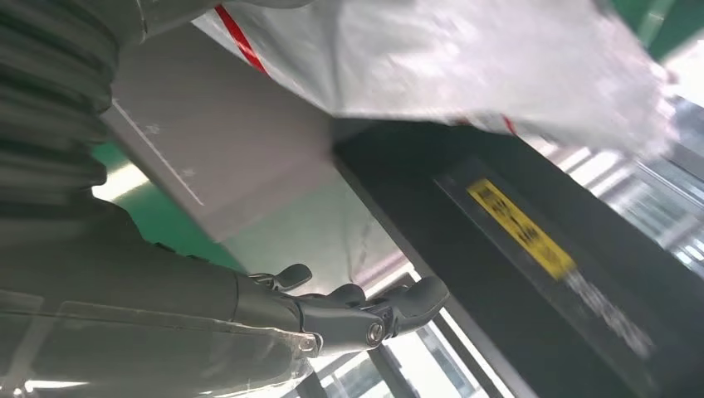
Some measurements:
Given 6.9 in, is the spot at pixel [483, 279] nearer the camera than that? No
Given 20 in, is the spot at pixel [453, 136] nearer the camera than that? Yes
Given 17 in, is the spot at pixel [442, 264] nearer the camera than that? Yes
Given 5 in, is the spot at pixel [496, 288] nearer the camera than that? No
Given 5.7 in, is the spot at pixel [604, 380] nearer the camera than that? No
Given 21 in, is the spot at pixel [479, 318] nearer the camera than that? Yes
